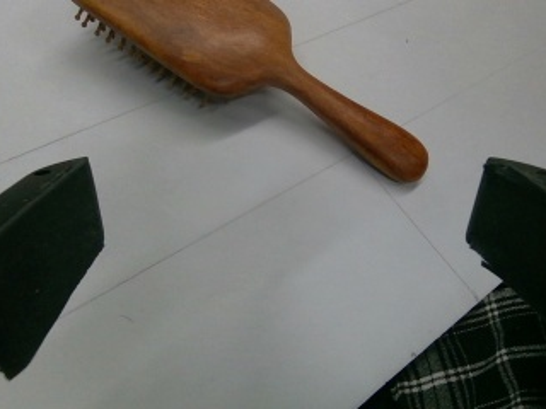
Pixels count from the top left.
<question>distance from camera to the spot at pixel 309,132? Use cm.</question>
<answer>approx. 23.4 centimeters</answer>
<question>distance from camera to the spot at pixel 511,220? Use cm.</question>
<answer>approx. 8.2 centimeters</answer>
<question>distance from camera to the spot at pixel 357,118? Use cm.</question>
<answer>approx. 21.6 centimeters</answer>
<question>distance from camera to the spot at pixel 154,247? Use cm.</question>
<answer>approx. 18.7 centimeters</answer>
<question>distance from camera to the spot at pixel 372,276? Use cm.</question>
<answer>approx. 19.8 centimeters</answer>
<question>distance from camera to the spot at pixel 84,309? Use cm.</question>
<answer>approx. 17.0 centimeters</answer>
